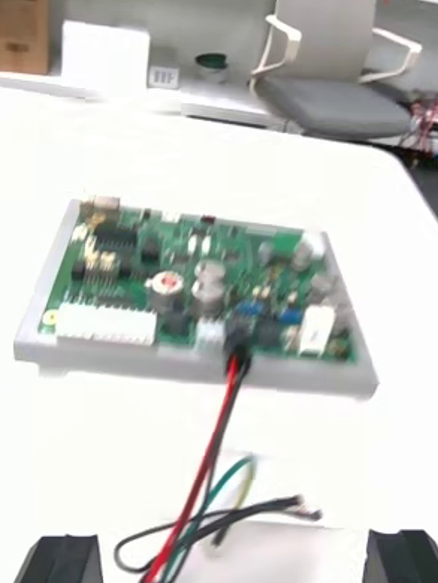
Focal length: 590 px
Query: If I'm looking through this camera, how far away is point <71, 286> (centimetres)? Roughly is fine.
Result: Approx. 35cm
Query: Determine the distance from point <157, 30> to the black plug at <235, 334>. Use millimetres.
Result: Approx. 2863mm
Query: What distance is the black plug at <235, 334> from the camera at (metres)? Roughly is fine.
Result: Approx. 0.32m
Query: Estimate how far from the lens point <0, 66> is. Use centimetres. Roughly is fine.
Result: Approx. 251cm
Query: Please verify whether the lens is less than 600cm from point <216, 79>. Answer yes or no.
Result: Yes
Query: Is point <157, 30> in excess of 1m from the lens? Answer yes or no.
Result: Yes
